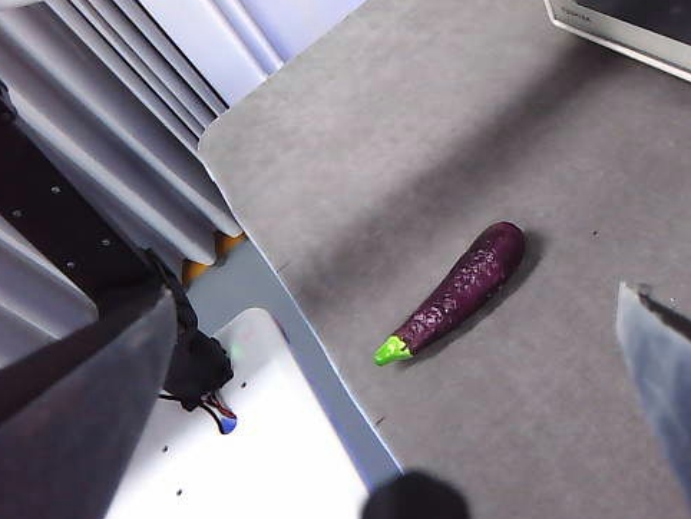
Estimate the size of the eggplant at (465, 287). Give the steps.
Actual size ≈ 15.1 cm
Endpoints: (403, 358), (519, 228)
Size in the image = √((519 − 403)² + (358 − 228)²) = 174 px
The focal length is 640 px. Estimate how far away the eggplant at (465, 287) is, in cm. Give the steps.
Distance from the camera = focal length × actual size / size in the image = 640 × 15.1 / 174 = 55.5 cm
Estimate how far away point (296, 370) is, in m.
0.61
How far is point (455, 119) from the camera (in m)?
0.73
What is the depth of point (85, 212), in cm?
49.5
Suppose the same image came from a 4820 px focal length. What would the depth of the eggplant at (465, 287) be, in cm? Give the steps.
Distance from the camera = focal length × actual size / size in the image = 4820 × 15.1 / 174 = 418.3 cm
